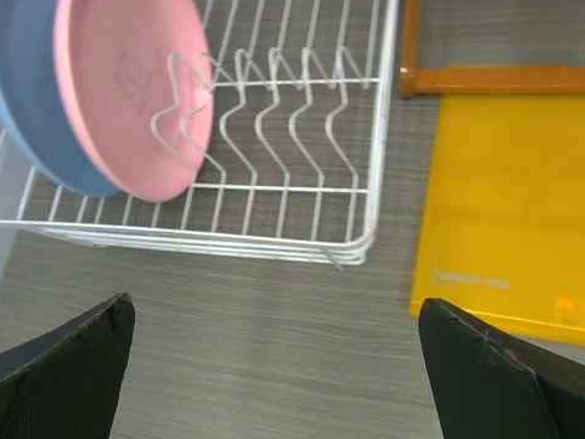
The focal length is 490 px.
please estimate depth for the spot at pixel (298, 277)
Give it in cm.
About 41.5cm.
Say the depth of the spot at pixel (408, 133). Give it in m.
The depth is 0.443m.
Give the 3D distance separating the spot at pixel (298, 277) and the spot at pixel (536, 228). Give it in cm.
Approximately 19.2cm.
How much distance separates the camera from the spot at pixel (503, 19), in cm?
About 46.6cm from the camera.
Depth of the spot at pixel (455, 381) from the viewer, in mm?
117mm, roughly.
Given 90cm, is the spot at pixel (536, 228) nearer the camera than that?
yes
